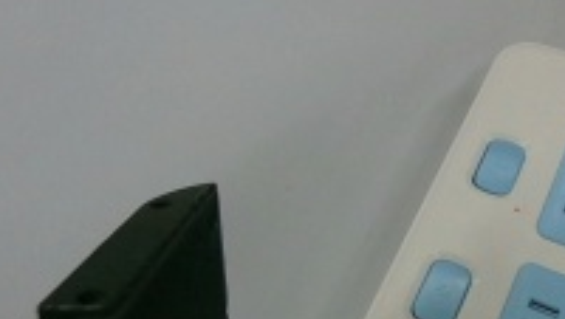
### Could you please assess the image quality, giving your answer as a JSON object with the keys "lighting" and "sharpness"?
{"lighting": "soft and somewhat dim", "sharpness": "slightly soft"}

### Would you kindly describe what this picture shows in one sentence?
A plain grey surface is seen with a black gripper finger at the lower left and part of a white object with rounded light blue pieces at the right edge.

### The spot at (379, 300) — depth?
That's 6.2 in.

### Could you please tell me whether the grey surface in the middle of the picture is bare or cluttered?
The grey surface in the middle is bare.

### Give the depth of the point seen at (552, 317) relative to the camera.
The point seen at (552, 317) sits about 5.7 in away.

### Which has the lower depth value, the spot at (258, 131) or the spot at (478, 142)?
Looks like the spot at (478, 142).

